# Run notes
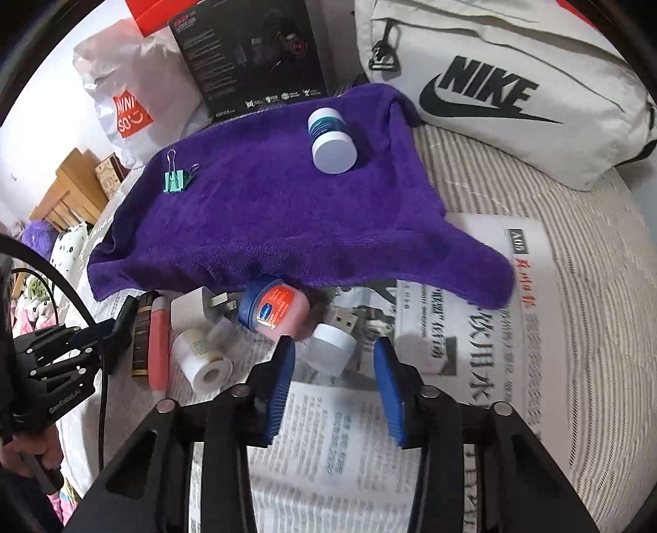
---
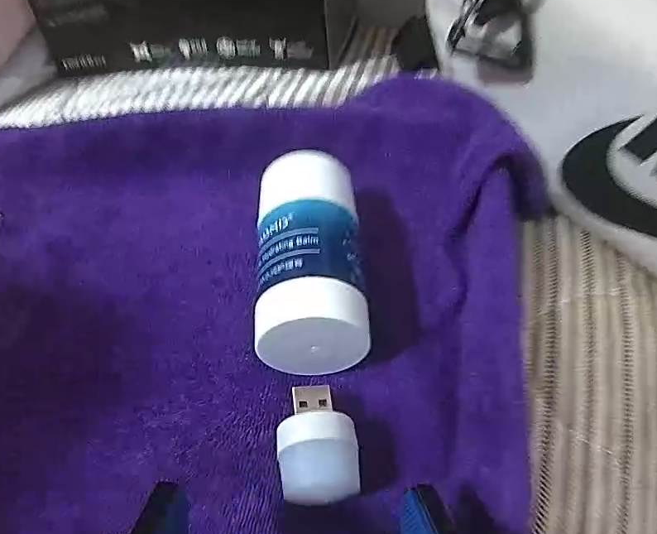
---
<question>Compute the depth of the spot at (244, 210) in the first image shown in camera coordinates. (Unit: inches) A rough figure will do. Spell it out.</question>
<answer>Eight inches.</answer>
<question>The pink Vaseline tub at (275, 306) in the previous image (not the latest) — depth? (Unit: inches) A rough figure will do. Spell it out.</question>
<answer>Five inches.</answer>
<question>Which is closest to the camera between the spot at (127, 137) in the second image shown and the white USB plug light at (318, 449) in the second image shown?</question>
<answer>The white USB plug light at (318, 449) in the second image shown.</answer>
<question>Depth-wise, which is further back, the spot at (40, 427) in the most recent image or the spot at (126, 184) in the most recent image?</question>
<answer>The spot at (126, 184) in the most recent image.</answer>
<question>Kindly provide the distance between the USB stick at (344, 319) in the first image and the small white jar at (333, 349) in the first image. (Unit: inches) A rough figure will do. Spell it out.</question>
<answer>One inch.</answer>
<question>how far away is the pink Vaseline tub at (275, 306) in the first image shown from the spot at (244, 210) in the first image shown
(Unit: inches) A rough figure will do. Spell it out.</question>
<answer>Four inches.</answer>
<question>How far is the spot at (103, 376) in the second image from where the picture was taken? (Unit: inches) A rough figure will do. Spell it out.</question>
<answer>Seven inches.</answer>
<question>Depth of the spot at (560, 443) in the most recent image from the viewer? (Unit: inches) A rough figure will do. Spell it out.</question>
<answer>Six inches.</answer>
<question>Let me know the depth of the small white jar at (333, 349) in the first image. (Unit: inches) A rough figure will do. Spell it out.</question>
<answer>Five inches.</answer>
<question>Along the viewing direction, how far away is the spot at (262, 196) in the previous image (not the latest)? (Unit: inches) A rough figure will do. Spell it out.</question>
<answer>Eight inches.</answer>
